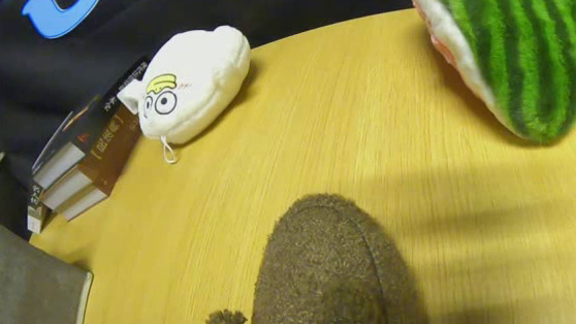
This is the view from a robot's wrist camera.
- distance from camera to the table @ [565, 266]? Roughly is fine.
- ~128 mm
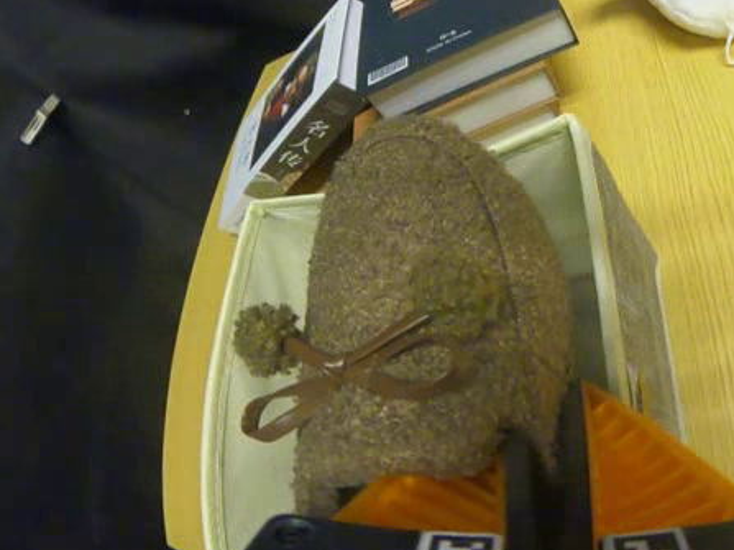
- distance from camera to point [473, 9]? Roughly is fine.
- ~355 mm
